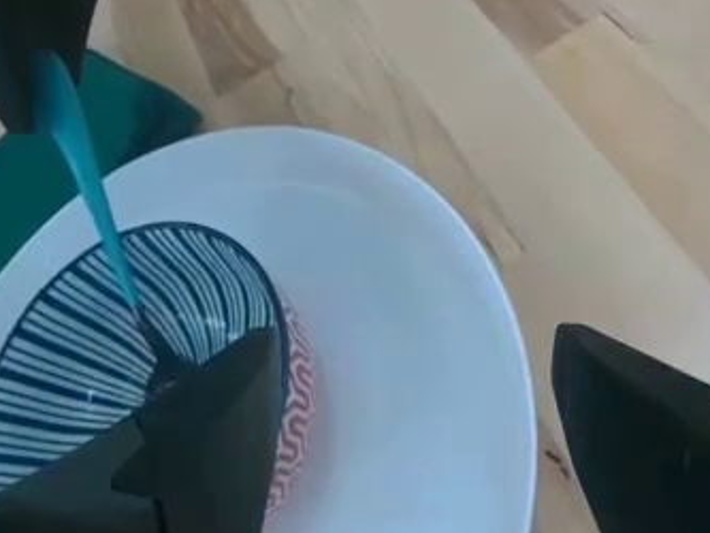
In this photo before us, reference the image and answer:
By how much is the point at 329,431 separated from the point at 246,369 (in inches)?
6.89

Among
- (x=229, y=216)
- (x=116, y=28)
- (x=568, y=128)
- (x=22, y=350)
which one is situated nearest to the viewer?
(x=22, y=350)

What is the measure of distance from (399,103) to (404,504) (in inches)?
6.76

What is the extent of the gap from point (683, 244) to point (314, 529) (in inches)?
6.37

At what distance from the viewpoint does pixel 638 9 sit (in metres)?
0.28

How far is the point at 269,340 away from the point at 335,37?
0.901ft

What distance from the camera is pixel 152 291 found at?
0.26 m

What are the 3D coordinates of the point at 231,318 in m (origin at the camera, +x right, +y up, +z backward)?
(-0.046, -0.019, -0.258)

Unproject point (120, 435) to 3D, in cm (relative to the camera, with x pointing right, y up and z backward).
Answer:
(-2.3, -1.7, -6.9)

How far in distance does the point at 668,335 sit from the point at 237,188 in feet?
0.61

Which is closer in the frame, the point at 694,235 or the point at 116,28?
the point at 694,235

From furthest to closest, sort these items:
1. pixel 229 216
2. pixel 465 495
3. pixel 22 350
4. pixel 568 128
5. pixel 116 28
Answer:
1. pixel 116 28
2. pixel 229 216
3. pixel 568 128
4. pixel 22 350
5. pixel 465 495

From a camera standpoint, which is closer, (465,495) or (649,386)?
(649,386)

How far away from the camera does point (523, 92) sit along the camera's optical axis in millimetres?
288

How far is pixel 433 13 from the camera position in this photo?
0.33m

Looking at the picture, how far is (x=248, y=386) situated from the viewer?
84mm

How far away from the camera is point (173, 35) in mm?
393

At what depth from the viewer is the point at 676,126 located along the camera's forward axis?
257 millimetres

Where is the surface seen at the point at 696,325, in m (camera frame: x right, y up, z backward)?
(0.112, -0.019, -0.228)

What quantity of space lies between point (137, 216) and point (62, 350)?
8.5cm

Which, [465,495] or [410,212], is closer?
[465,495]

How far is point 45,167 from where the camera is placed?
1.189 feet

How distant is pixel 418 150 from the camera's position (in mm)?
297
